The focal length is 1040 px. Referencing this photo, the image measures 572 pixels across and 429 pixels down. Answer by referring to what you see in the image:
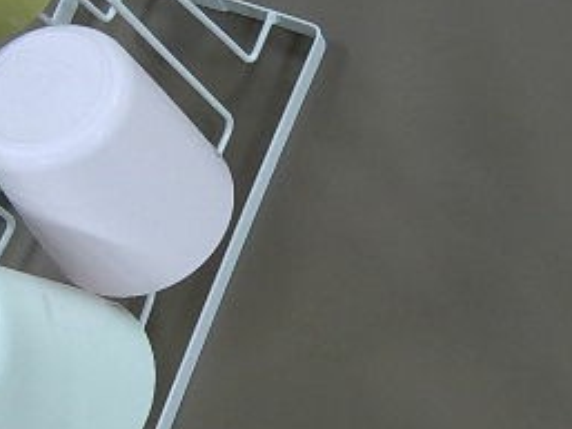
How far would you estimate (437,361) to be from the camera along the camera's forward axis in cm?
45.3

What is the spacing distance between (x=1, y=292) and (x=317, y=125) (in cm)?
20.4

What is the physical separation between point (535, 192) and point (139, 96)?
19.8cm

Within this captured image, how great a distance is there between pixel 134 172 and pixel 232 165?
0.482 ft

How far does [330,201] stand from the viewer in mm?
485

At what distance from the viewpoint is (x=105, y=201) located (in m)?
0.36

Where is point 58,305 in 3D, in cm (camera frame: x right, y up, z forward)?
(-7.5, -3.1, 35.7)

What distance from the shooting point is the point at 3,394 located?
1.078 feet

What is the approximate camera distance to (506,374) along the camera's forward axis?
17.47 inches

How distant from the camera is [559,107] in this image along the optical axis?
0.47 meters

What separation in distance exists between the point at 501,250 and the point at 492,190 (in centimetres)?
2.9

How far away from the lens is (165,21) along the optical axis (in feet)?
1.74

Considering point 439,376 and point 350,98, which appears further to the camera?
point 350,98

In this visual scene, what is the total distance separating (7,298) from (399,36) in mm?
245

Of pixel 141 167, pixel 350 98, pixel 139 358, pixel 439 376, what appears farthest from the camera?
pixel 350 98

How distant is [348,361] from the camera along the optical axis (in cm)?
46.2

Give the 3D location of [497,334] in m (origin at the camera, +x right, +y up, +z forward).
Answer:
(0.093, -0.053, 0.450)

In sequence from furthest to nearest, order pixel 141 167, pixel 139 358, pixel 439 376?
pixel 439 376 → pixel 139 358 → pixel 141 167

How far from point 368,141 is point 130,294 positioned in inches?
5.87

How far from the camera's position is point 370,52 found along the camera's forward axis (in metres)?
0.50

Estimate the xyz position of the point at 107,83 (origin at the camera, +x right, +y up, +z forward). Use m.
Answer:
(-0.056, 0.042, 0.344)

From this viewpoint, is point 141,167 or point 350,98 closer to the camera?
point 141,167
